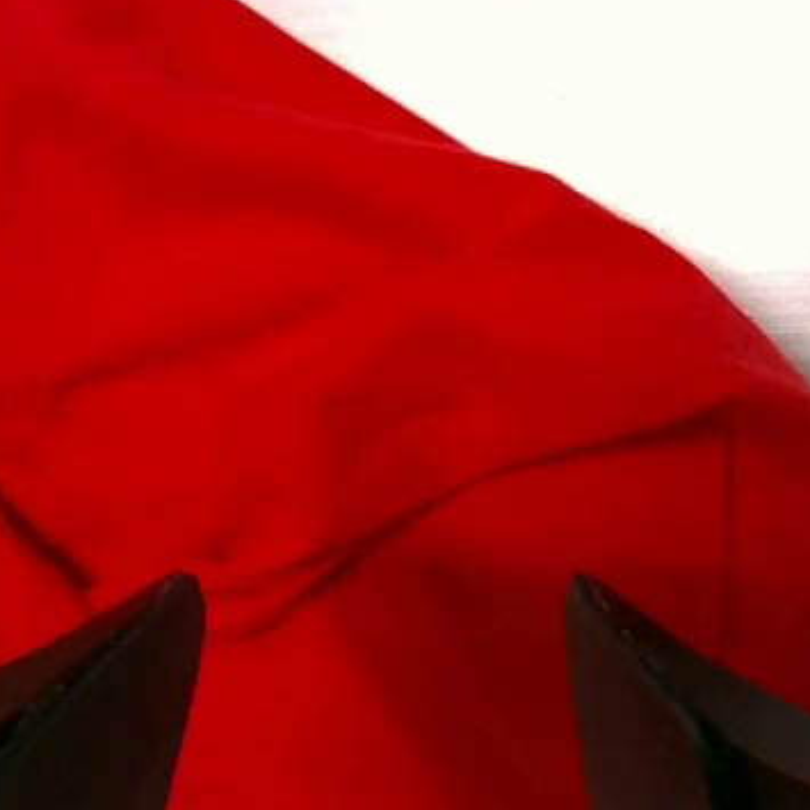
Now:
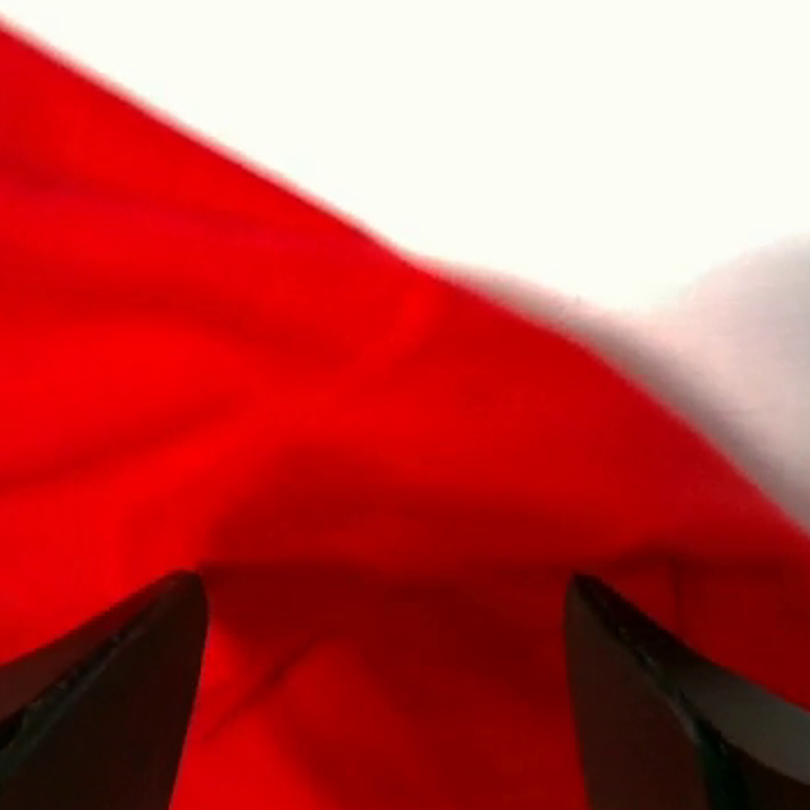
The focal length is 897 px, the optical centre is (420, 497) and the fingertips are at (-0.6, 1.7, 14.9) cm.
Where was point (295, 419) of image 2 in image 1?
[399, 317]
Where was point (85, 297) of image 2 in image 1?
[217, 198]
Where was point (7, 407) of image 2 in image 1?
[127, 298]
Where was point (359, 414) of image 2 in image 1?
[461, 312]
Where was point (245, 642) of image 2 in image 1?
[321, 525]
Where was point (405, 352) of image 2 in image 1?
[511, 256]
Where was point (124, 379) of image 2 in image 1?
[242, 275]
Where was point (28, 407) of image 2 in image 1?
[147, 298]
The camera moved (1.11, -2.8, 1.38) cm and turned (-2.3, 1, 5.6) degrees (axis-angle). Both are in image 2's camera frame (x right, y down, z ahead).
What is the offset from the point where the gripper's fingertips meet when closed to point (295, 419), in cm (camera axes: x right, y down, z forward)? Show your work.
Same point in image 1: (399, 317)
Lens distortion: small
With the camera's turn undone = (399, 317) rotated by (2.3, -1, -5.6) degrees = (364, 283)
Parallax in y = 283 − 419 = -136 px
Pixels from centre = 283 − 497 = -214 px
Depth = (focal length × move down − pixels from centre × move ahead) ÷ parallax = (897 × (-2.8) − (-214) × 1.38) ÷ (-136) = (-2511.6 − (-295.32)) ÷ (-136) = -2216.28 ÷ (-136) = 16.3 cm
Right of the camera = (x − centre x) × depth ÷ focal length = (295 − 420) × 16.3 ÷ 897 = -2.3 cm
Down from the camera = (y − centre y) × depth ÷ focal length = (419 − 497) × 16.3 ÷ 897 = -1.4 cm
From the fingertips = (right, down, depth) − fingertips = (-2.3, -1.4, 16.3) − (-0.6, 1.7, 14.9) = (-1.7, -3.1, 1.4) cm
Would closing now pinch that exact spot? no
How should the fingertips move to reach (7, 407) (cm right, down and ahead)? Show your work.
Same point in image 1: (127, 298)
Lens distortion: small
With the camera's turn undone = (127, 298) rotated by (2.3, -1, -5.6) degrees = (87, 289)
Parallax in y = 289 − 407 = -118 px
Pixels from centre = 289 − 497 = -208 px
Depth = (focal length × move down − pixels from centre × move ahead) ÷ parallax = (897 × (-2.8) − (-208) × 1.38) ÷ (-118) = (-2511.6 − (-287.04)) ÷ (-118) = -2224.56 ÷ (-118) = 18.9 cm
Right of the camera = (x − centre x) × depth ÷ focal length = (7 − 420) × 18.9 ÷ 897 = -8.7 cm
Down from the camera = (y − centre y) × depth ÷ focal length = (407 − 497) × 18.9 ÷ 897 = -1.9 cm
From the fingertips = (right, down, depth) − fingertips = (-8.7, -1.9, 18.9) − (-0.6, 1.7, 14.9) = (-8.1, -3.6, 4.0) cm
Would closing now pinch that exact spot? no
